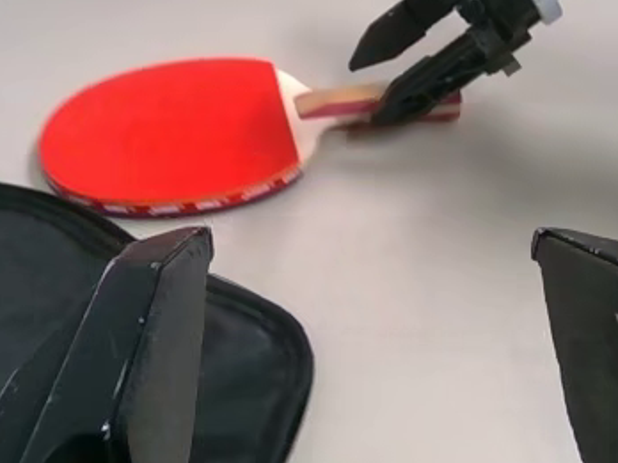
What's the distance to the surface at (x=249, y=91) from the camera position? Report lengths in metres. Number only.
0.448
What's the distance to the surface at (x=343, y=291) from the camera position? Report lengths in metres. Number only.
0.322
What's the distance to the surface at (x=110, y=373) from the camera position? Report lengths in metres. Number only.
0.065
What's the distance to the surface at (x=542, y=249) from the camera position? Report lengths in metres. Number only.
0.103
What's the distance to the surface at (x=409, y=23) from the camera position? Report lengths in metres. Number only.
0.391
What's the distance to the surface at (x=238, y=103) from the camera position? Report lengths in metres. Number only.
0.438
